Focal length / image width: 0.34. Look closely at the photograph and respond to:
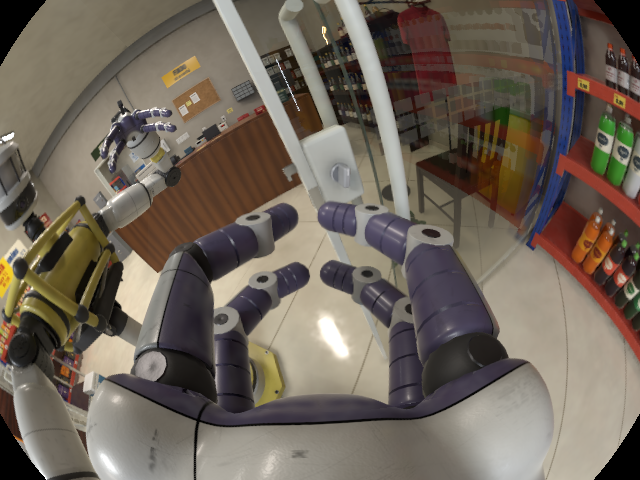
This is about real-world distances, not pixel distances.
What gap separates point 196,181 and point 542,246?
127.32 inches

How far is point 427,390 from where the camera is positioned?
0.050 metres

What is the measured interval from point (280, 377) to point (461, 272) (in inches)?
52.30

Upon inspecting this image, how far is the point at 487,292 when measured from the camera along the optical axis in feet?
3.347

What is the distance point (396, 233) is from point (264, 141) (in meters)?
2.464

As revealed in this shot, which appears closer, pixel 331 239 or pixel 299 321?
pixel 331 239

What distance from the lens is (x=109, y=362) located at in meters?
1.648

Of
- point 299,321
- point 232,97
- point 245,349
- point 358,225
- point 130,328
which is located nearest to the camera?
point 245,349

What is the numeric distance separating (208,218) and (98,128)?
4017mm

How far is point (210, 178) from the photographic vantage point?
7.328ft

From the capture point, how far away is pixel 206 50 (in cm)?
273.8

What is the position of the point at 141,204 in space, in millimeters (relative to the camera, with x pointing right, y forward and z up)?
(-878, 819, 175)

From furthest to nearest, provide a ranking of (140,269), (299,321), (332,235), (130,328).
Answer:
(140,269), (299,321), (130,328), (332,235)

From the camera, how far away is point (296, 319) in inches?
55.09

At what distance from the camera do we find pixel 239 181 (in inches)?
94.16

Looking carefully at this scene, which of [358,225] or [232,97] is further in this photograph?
[232,97]

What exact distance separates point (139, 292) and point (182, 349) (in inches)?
145.58

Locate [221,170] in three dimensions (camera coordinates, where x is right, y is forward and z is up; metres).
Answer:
(-1.118, 2.234, 0.789)

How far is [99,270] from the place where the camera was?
18.47 inches

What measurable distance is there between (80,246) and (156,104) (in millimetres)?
4490

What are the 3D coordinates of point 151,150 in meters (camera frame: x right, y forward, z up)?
(-0.770, 0.736, 0.409)

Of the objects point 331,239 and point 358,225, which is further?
point 331,239

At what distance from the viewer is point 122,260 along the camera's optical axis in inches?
151.06
